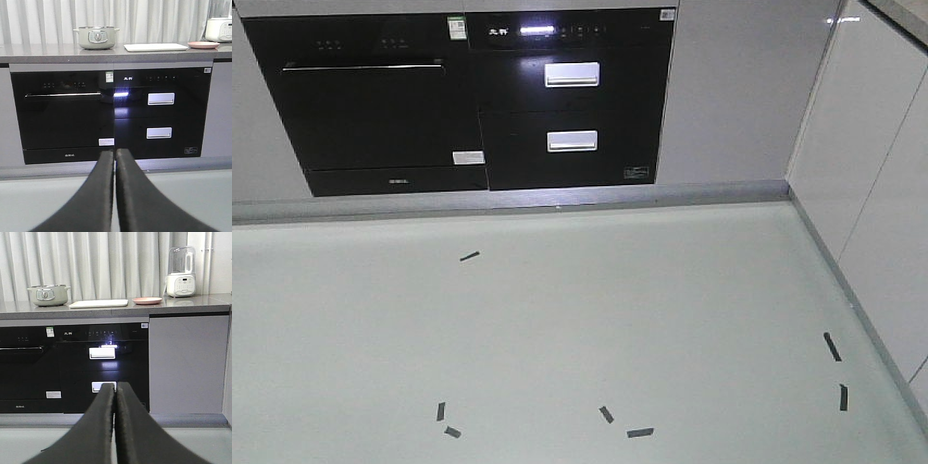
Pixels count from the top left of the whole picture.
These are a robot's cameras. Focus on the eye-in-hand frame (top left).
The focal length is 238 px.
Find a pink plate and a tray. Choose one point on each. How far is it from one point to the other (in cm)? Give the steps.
Pink plate: pixel (204, 44), depth: about 147.5 cm
Tray: pixel (155, 47), depth: about 154.9 cm
Offset across the image: about 28.2 cm
Depth offset = 154.9 - 147.5 = 7.4 cm
Distance = sqrt(offset across the image^2 + depth offset^2) = sqrt(28.2^2 + 7.4^2) = 29.2 cm
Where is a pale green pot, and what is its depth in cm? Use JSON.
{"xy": [96, 38], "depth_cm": 146.4}
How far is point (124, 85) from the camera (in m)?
1.419
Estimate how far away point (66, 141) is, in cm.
152.4
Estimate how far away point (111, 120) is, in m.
1.494
